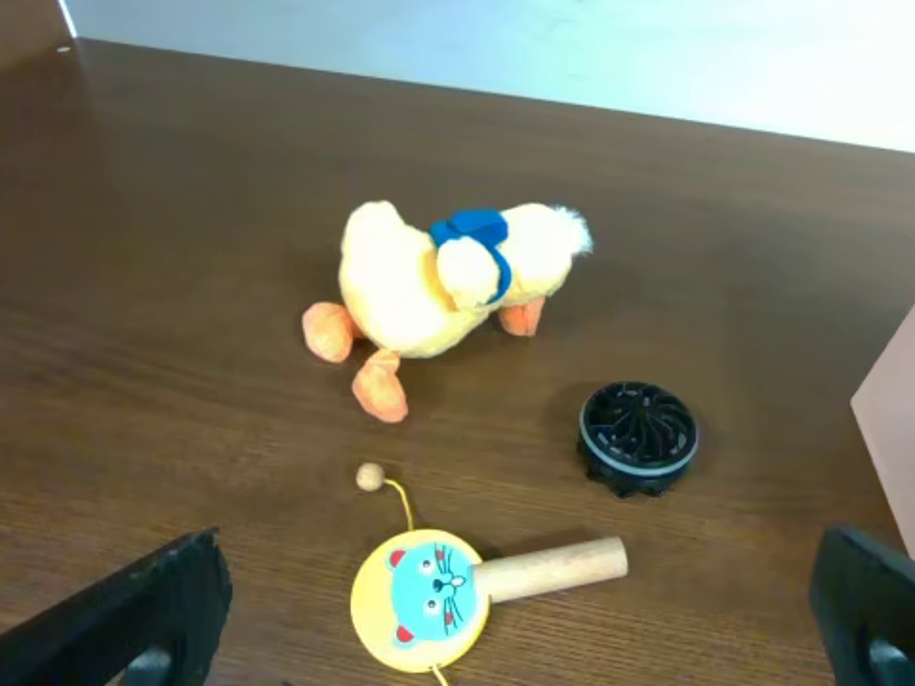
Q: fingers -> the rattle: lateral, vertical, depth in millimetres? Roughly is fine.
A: Left: 34 mm; down: 104 mm; forward: 89 mm
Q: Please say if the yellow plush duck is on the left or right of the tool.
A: Left
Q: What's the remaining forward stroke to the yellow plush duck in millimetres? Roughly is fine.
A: 193 mm
